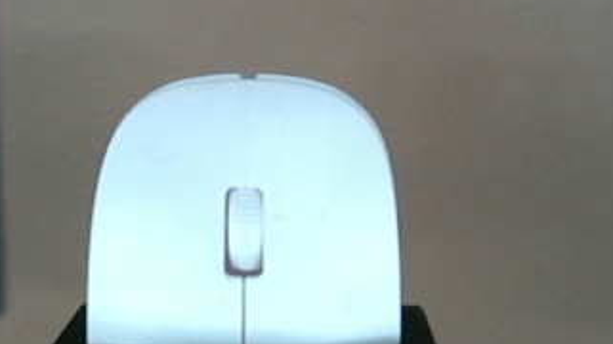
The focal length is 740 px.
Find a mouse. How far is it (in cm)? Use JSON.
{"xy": [247, 270], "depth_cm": 12.9}
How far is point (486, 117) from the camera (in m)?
0.33
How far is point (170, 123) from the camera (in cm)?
13.2
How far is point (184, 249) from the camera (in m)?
0.13
